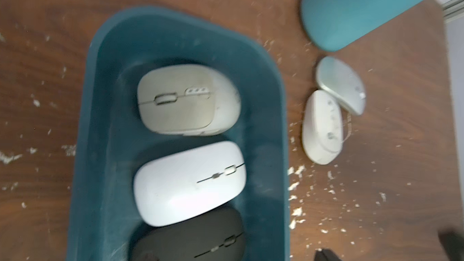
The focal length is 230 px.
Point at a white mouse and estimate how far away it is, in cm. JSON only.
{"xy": [185, 183], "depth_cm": 19.6}
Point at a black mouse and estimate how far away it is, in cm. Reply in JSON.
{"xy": [199, 247], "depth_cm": 20.0}
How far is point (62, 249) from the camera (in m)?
0.176
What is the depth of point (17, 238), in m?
0.165
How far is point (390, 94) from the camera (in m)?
0.441
